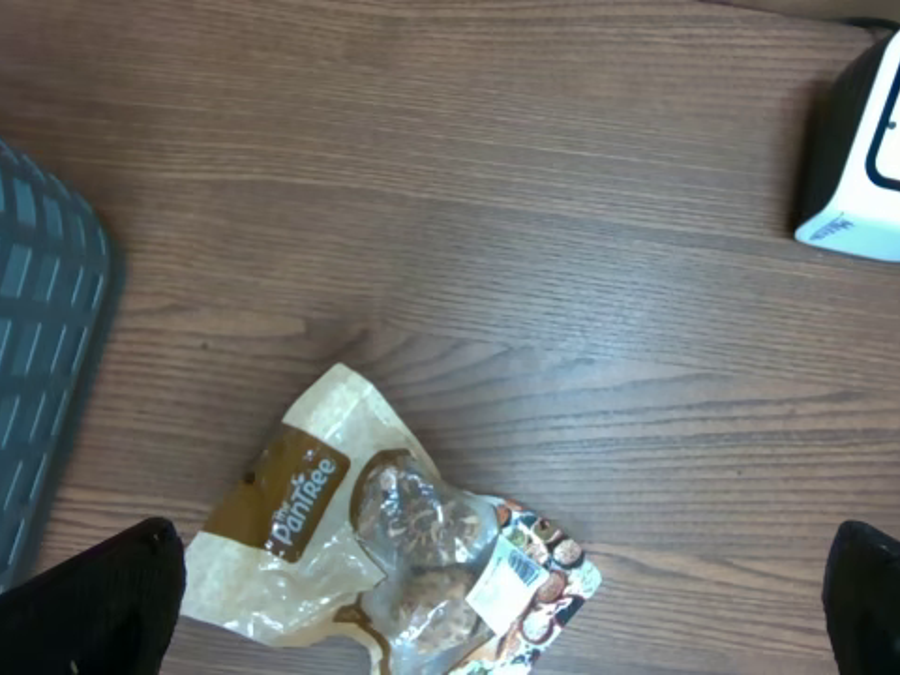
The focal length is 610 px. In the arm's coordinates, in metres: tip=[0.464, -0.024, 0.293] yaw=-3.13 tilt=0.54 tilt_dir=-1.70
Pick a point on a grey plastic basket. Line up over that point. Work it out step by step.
Grey plastic basket: pixel (8, 282)
Spot straight below the gripper: (456, 428)
Gap right in the image ≈ -0.205 m
Gap up in the image ≈ 0.072 m
Image right, in the arm's axes = (cos(yaw), sin(yaw)) = (cos(-3.13), sin(-3.13)) = (-1.000, -0.012)
Image up, in the arm's axes = (-sin(yaw), cos(yaw)) = (0.012, -1.000)
Move = gap right · image right + gap up · image up = -0.205 · (-1.000, -0.012) + 0.072 · (0.012, -1.000) = (0.206, -0.070) m
Goal = tip + move = (0.464, -0.024) + (0.206, -0.070) = (0.670, -0.094) m
Length of the move = √(0.206² + (-0.070)²) = 0.218 m
Lined up to begin with (within 0.02 m)? 0.218 ≥ 0.02, so no
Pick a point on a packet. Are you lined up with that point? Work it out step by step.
Packet: pixel (349, 550)
Spot straight below the gripper: (456, 428)
Gap right in the image ≈ -0.063 m
Gap up in the image ≈ -0.068 m
Image right, in the arm's axes = (cos(yaw), sin(yaw)) = (cos(-3.13), sin(-3.13)) = (-1.000, -0.012)
Image up, in the arm's axes = (-sin(yaw), cos(yaw)) = (0.012, -1.000)
Move = gap right · image right + gap up · image up = -0.063 · (-1.000, -0.012) + (-0.068) · (0.012, -1.000) = (0.062, 0.069) m
Goal = tip + move = (0.464, -0.024) + (0.062, 0.069) = (0.526, 0.045) m
Length of the move = √(0.062² + 0.069²) = 0.093 m
Lined up (within 0.02 m)? 0.093 ≥ 0.02, so no
